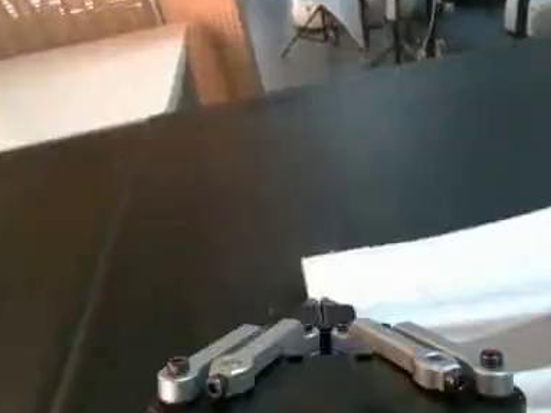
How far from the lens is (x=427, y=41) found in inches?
93.00

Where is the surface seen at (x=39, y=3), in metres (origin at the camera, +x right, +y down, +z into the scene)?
(-0.595, -0.513, 1.211)

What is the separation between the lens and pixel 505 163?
15.45 inches

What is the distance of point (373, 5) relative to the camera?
3.430 metres

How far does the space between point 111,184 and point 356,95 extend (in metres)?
0.297

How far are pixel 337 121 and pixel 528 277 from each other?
0.284 metres

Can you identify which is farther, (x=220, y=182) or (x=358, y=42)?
(x=358, y=42)

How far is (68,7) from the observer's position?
1.214 m

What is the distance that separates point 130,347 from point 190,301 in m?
0.049

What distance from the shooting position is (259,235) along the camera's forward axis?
0.384m

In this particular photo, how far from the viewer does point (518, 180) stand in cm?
37.1

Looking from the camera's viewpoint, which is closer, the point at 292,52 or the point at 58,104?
the point at 58,104

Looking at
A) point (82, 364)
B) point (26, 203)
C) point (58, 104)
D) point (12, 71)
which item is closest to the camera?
point (82, 364)

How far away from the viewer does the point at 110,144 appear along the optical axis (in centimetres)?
58.5

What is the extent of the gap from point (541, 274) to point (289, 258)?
16.8 centimetres

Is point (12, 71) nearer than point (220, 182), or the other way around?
point (220, 182)

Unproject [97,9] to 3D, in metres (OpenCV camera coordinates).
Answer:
(-0.452, -0.501, 1.213)

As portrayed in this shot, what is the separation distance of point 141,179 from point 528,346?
0.387 metres

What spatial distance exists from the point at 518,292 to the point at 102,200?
38.1 cm

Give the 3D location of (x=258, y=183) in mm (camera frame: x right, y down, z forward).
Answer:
(-16, -22, 448)

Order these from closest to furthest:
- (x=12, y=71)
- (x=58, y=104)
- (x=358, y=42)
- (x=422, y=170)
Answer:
(x=422, y=170)
(x=58, y=104)
(x=12, y=71)
(x=358, y=42)

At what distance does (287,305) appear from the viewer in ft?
1.036

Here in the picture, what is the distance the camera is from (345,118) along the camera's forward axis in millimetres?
521
